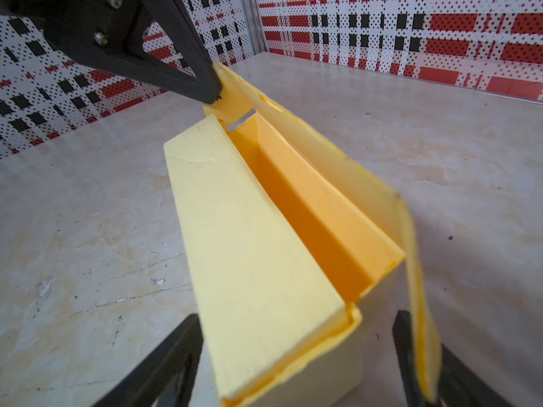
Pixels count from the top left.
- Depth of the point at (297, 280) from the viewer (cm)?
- The point at (297, 280) appears at a camera distance of 7.8cm.
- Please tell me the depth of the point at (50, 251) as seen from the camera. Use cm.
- The camera sees the point at (50, 251) at a depth of 27.9cm.
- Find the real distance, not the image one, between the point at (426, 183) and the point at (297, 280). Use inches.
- From the point at (426, 183) to the point at (297, 280) it is 8.1in.
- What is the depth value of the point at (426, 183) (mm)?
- In this image, the depth of the point at (426, 183) is roughly 215mm.
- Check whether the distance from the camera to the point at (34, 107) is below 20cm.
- Nope
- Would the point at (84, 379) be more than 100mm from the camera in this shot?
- Yep
